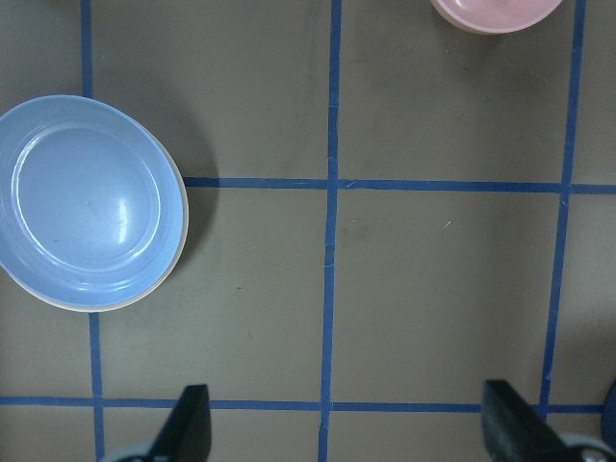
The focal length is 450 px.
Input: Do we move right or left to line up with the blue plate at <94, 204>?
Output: Left
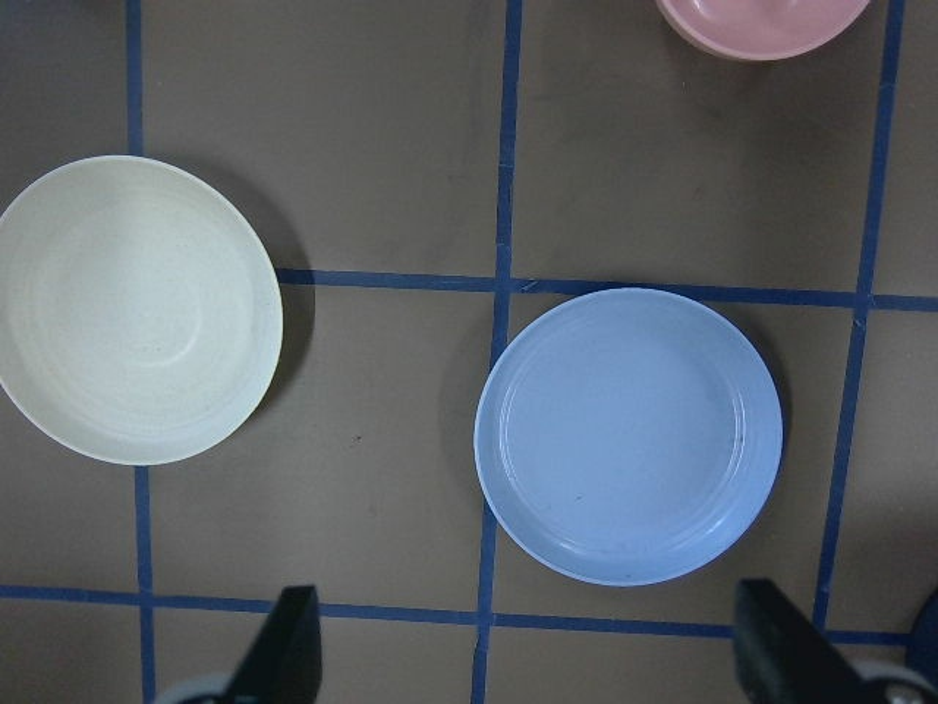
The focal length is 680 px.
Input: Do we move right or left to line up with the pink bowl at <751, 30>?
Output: Right
